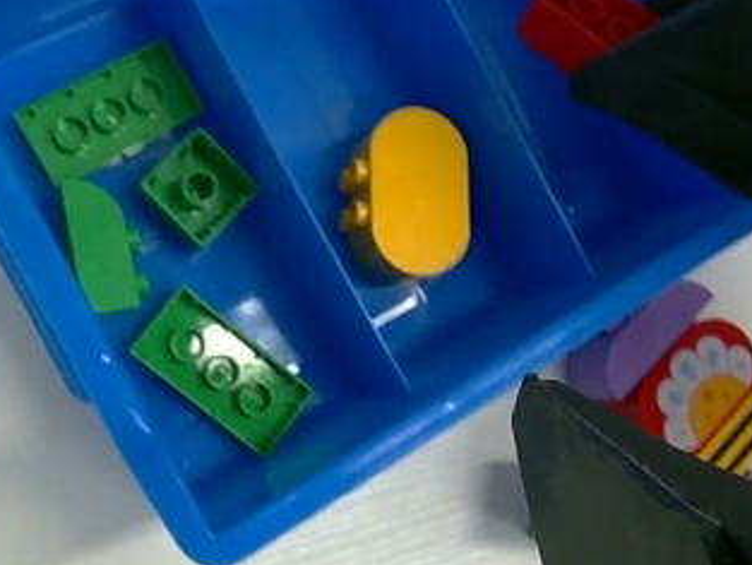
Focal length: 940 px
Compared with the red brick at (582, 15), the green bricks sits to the left in the photo.
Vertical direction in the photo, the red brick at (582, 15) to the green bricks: down.
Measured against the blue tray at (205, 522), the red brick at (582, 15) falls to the right in the image.
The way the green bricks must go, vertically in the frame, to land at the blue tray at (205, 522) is down.
